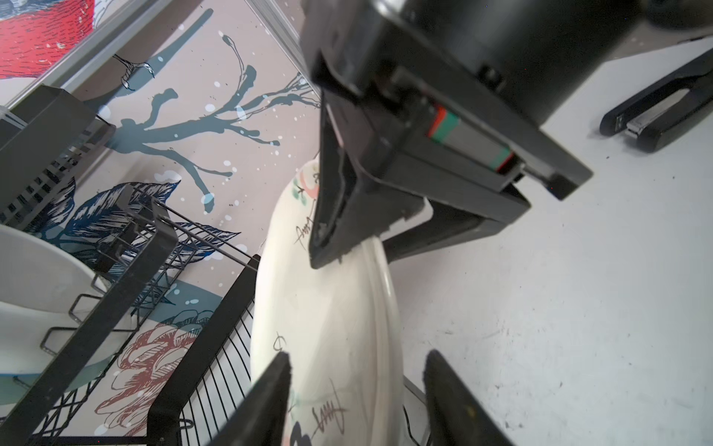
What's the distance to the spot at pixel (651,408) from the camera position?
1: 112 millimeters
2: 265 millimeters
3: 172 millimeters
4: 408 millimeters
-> 3
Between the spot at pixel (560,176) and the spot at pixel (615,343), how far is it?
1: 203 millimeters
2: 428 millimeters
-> 1
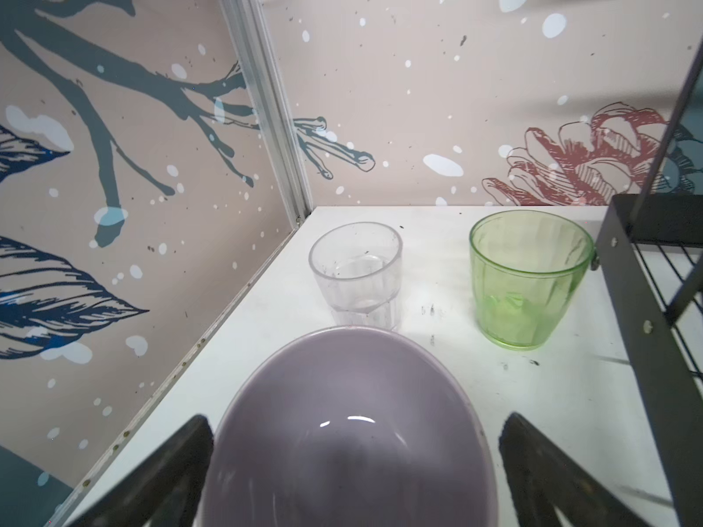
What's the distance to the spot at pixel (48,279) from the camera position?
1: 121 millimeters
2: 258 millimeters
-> 2
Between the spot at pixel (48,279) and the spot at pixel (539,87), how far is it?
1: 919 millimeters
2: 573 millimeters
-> 2
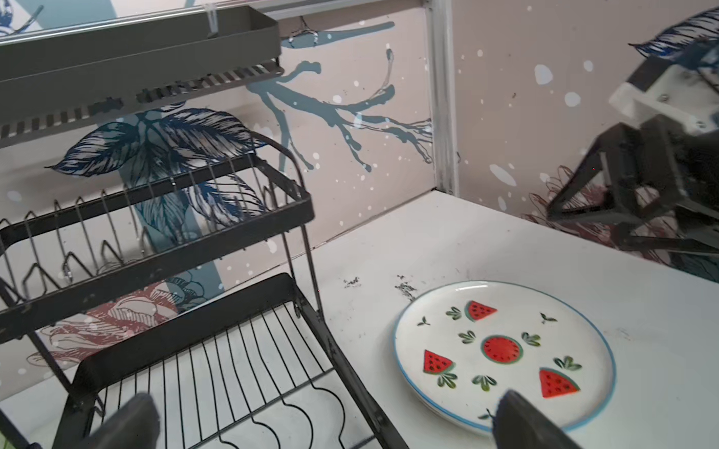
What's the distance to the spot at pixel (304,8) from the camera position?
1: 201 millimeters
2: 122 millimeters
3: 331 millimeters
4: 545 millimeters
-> 4
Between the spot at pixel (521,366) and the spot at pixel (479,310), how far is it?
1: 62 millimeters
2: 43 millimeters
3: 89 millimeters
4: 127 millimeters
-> 3
